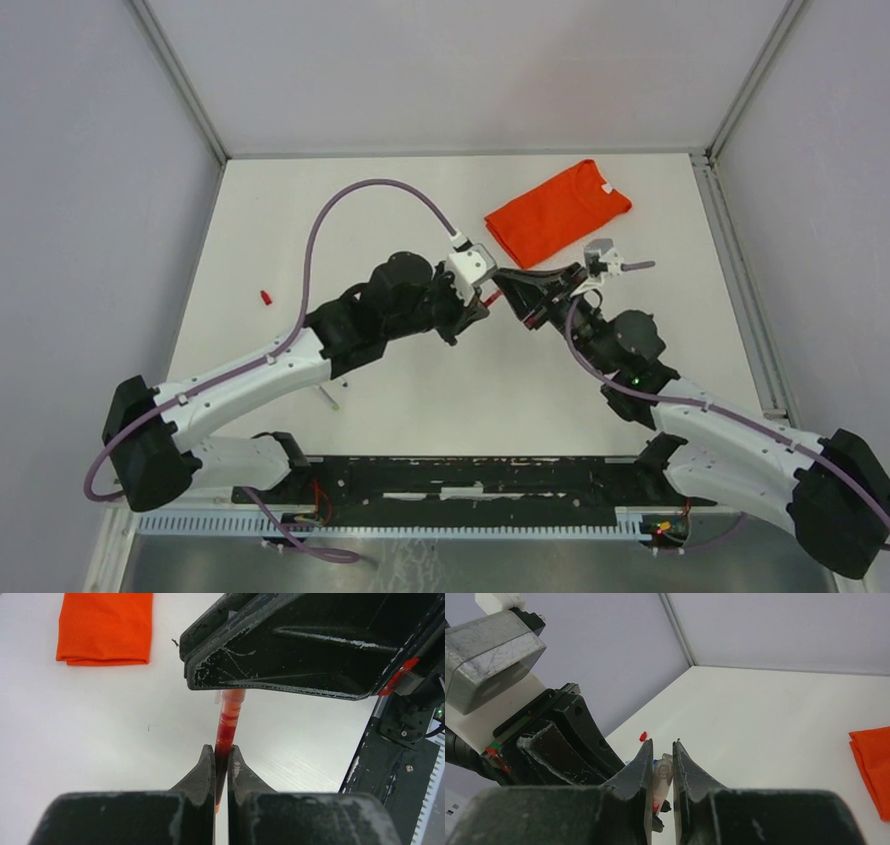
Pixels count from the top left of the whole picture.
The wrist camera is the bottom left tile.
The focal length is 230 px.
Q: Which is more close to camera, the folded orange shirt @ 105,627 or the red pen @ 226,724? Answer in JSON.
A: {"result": "red pen"}
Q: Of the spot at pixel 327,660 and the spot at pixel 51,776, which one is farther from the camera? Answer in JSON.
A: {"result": "spot at pixel 51,776"}
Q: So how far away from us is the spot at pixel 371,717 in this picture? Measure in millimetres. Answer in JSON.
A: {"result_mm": 380}
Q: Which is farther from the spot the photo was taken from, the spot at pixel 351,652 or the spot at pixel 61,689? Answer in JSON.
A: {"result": "spot at pixel 61,689"}
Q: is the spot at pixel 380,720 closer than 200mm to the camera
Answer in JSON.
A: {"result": false}
